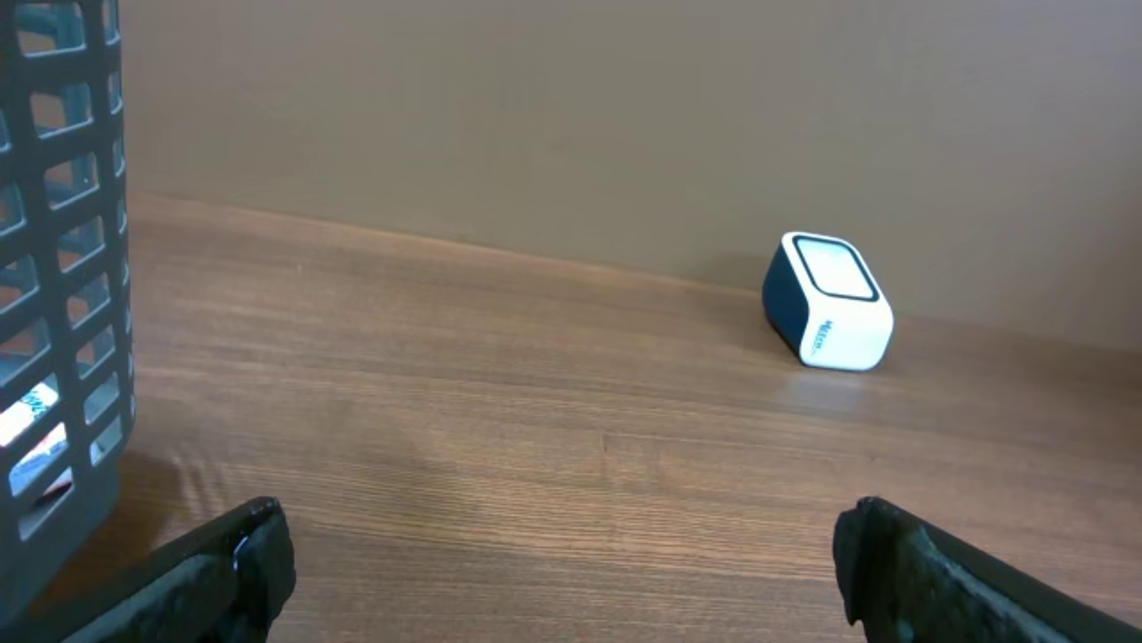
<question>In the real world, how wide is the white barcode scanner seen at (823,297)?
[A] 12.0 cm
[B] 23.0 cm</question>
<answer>A</answer>
